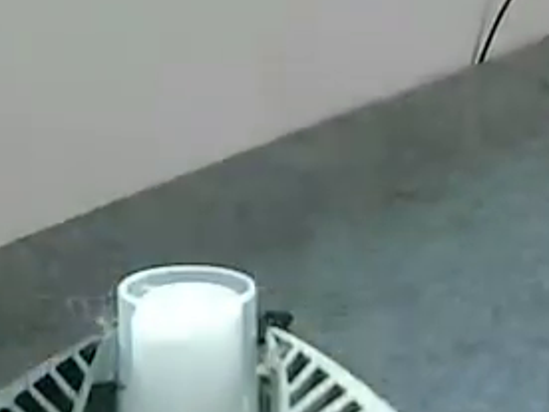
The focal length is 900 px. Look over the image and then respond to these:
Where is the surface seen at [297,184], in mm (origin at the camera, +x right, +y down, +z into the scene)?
(15, -14, 596)

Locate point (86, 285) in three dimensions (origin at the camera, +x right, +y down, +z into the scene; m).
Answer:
(-0.108, 0.046, 0.507)

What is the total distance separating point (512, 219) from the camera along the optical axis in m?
0.577

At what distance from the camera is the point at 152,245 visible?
1.762ft

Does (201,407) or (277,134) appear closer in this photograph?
(201,407)

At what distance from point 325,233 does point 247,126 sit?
0.101 metres

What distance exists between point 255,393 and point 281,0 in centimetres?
46.4

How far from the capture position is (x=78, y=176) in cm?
53.9

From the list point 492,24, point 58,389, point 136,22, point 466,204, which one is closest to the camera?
point 58,389

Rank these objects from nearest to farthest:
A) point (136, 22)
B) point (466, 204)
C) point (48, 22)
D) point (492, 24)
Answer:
point (48, 22), point (136, 22), point (466, 204), point (492, 24)

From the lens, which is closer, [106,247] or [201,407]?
[201,407]

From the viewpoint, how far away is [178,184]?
58.9 cm

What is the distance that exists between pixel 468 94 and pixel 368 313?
25.5 centimetres

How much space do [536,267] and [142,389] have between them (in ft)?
1.469

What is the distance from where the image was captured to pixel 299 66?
0.611m

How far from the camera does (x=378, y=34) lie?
0.645 meters

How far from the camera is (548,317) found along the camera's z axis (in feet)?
1.675

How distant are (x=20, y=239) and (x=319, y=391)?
44.7cm

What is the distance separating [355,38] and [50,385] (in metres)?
0.536

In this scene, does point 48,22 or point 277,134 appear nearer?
point 48,22

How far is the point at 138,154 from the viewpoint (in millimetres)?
560

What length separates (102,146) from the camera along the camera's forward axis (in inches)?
21.18

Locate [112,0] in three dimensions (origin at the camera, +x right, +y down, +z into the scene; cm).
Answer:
(-8.9, -11.3, 49.0)
